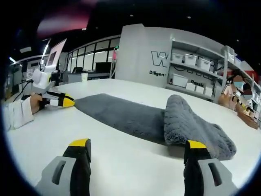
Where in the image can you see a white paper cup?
(84, 77)

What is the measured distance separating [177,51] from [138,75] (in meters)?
1.464

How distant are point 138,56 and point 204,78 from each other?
2194mm

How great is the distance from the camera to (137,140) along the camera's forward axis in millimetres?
170

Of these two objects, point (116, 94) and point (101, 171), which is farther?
point (116, 94)

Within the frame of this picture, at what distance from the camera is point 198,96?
2024 mm

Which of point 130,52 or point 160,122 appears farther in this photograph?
point 130,52

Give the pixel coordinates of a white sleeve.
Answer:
(16, 112)

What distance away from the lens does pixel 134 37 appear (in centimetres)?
230.6

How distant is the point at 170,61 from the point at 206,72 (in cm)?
89.6

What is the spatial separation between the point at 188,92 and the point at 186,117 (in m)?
2.390

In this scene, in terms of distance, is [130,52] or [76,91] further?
[130,52]

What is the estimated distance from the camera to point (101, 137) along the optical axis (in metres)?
0.160

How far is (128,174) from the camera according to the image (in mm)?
94

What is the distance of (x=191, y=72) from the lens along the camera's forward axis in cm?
203.0

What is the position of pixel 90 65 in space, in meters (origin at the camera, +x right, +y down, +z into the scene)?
(-2.488, -2.030, 4.089)

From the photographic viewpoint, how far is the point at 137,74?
8.832 ft

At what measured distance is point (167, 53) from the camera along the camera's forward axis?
85.46 inches

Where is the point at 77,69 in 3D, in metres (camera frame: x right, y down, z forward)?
(-2.062, -1.145, 2.424)
